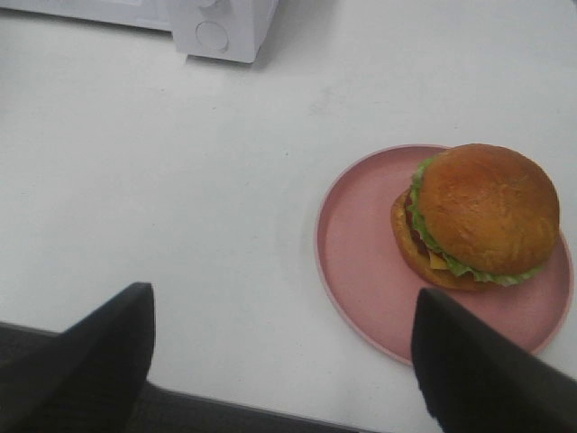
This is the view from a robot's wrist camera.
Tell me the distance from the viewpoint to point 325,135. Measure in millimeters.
462 millimetres
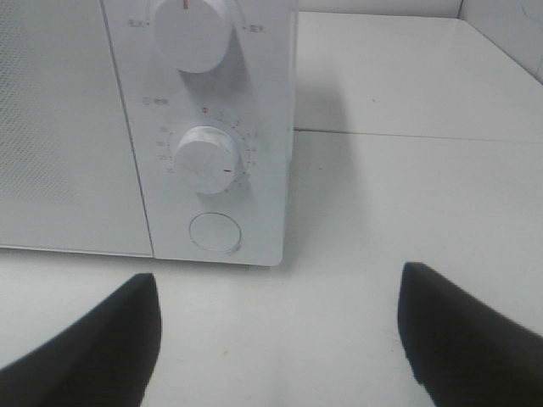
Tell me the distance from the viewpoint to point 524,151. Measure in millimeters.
532 millimetres
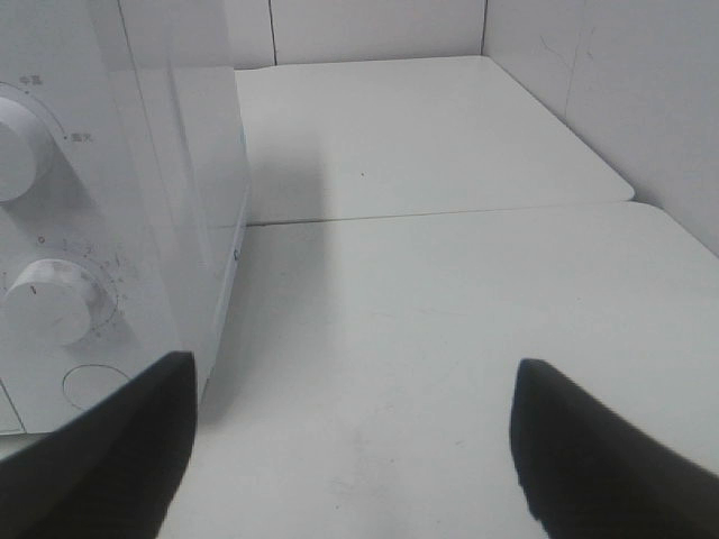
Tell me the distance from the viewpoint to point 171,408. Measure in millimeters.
100 millimetres
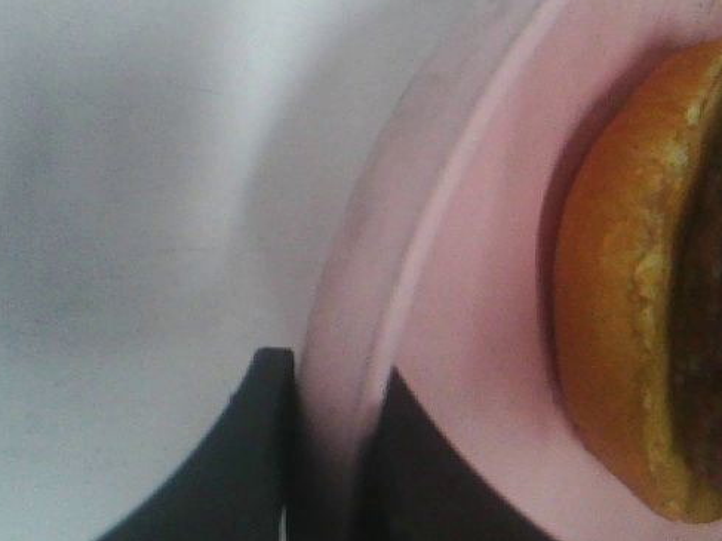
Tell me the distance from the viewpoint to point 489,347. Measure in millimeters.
143 millimetres
